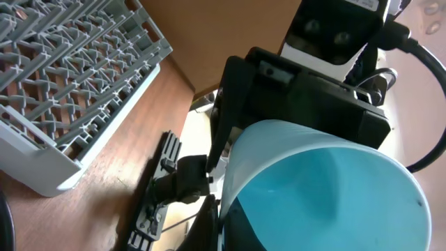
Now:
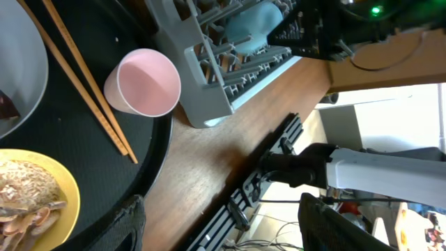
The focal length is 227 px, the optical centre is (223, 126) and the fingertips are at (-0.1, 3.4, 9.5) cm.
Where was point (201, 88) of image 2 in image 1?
[32, 155]
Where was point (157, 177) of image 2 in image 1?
out of view
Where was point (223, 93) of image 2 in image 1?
[59, 152]
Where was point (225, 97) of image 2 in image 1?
[64, 156]
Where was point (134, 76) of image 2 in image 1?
out of view
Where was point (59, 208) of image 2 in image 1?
out of view
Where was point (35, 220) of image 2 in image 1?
out of view
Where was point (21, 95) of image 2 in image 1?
out of view
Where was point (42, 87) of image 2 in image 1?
out of view
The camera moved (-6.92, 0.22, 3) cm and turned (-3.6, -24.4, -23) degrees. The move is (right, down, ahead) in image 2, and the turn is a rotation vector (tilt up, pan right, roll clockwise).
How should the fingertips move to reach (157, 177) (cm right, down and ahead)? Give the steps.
Match in image 1: out of view, so can't triangulate
Depth: about 33.7 cm
Right of the camera = (x - centre x) * depth / focal length = (157 - 223) * 33.7 / 227 = -9.8 cm
Down from the camera = (y - centre y) * depth / focal length = (177 - 126) * 33.7 / 227 = 7.6 cm
Offset = (right, down, depth) - fingertips = (-9.8, 7.6, 33.7) - (-0.1, 3.4, 9.5) = (-9.7, 4.2, 24.2) cm
Would the fingertips close on that exact spot? no
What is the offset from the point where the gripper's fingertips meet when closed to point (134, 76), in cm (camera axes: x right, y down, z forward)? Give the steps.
Match in image 1: out of view, so can't triangulate
Depth: about 29.7 cm
Right of the camera = (x - centre x) * depth / focal length = (134 - 223) * 29.7 / 227 = -11.6 cm
Down from the camera = (y - centre y) * depth / focal length = (76 - 126) * 29.7 / 227 = -6.5 cm
Offset = (right, down, depth) - fingertips = (-11.6, -6.5, 29.7) - (-0.1, 3.4, 9.5) = (-11.5, -9.9, 20.2) cm
Would the fingertips close on that exact spot? no
